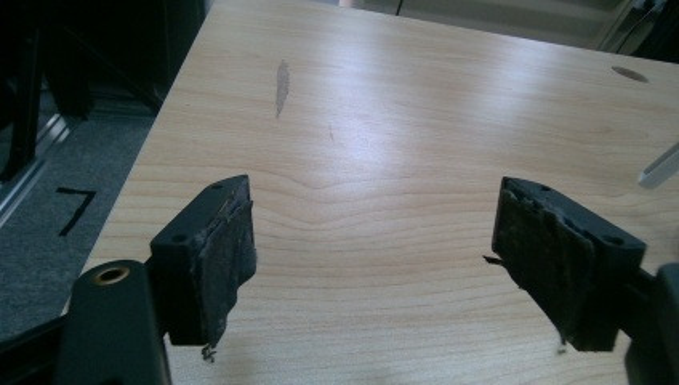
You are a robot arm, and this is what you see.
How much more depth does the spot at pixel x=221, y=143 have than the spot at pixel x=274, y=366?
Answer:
about 8.1 cm
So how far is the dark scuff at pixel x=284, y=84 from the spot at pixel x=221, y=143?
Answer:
about 8.9 cm
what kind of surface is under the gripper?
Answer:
it's a light tabletop with a wood grain pattern.
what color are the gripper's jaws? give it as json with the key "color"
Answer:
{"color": "black"}
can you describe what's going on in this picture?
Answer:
a gripper with two worn, ragged-looking jaws is held open over a light wood-grain table. the table is mostly empty, with a few marks on it and part of a pale object at the right edge. grey flooring and some dark structure can be seen off to the left.
